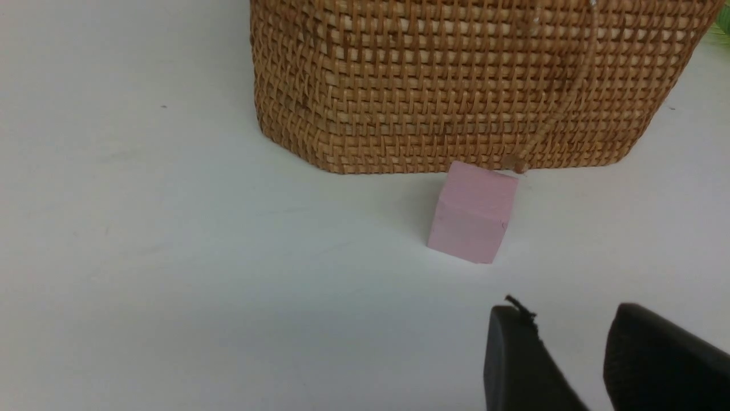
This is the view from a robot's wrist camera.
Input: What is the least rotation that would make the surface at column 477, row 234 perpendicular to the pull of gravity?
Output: 90 deg
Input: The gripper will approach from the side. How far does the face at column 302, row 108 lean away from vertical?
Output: 1 deg
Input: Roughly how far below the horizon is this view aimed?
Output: 45 deg
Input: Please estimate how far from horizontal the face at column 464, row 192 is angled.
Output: 6 deg
